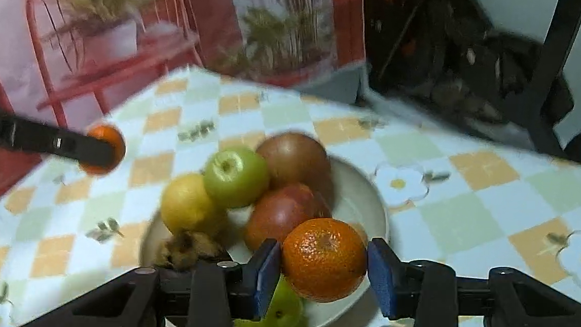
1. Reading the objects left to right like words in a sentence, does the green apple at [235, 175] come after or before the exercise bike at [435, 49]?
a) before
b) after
a
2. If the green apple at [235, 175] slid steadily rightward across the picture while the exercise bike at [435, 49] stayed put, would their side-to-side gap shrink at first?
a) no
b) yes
b
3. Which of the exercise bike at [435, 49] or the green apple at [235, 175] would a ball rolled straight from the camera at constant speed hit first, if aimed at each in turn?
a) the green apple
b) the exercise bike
a
